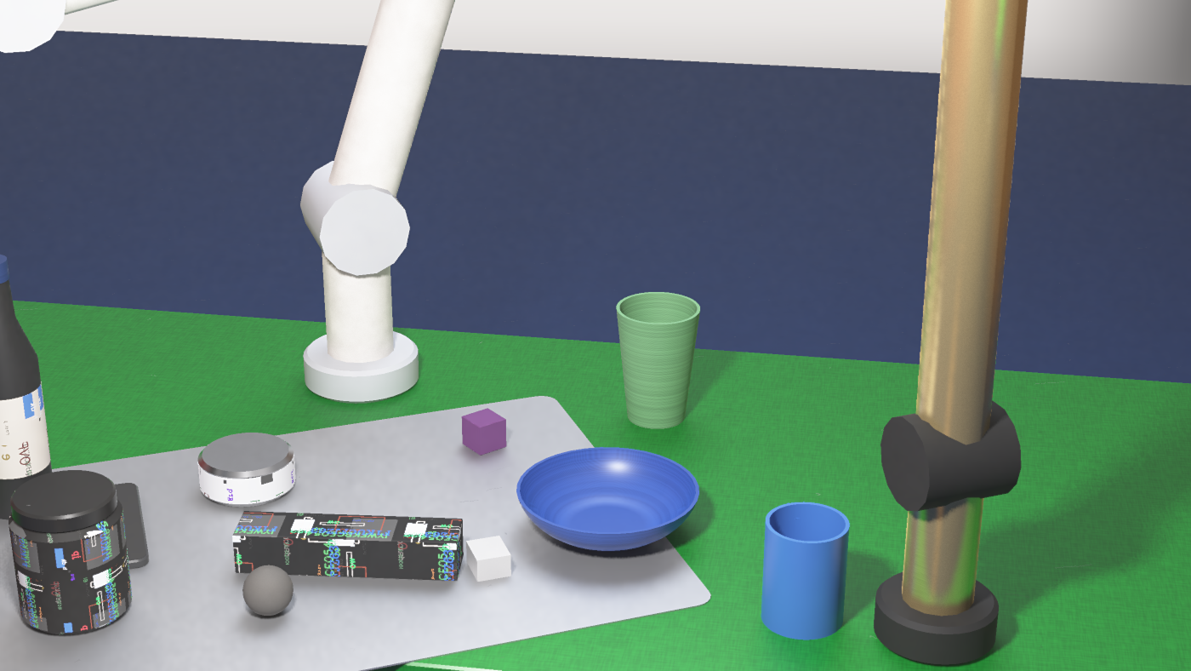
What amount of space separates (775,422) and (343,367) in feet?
1.40

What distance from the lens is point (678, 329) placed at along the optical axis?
5.837 ft

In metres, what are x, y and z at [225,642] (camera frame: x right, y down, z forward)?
(-0.289, 0.239, 1.479)

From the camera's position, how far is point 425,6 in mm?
1763

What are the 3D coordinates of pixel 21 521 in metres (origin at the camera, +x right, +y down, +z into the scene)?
(-0.440, 0.142, 1.454)

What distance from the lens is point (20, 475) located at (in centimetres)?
164.1

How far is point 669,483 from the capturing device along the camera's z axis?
167.5 centimetres

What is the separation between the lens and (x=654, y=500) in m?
1.67

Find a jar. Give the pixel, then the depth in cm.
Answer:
[70, 552], 145.3 cm

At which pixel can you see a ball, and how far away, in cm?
(268,590), 149.2 cm

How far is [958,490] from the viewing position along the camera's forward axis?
140.4 centimetres

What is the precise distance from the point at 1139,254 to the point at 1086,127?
101.3 centimetres

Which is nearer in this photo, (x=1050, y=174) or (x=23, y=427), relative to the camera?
(x=23, y=427)

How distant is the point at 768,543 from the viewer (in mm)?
1479

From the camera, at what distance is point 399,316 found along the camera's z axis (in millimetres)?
4142

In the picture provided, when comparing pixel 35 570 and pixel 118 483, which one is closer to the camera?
pixel 35 570

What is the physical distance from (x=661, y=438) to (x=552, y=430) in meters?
0.10

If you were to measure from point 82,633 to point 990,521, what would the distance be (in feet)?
2.53

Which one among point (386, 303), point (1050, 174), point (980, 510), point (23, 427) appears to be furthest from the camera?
point (1050, 174)
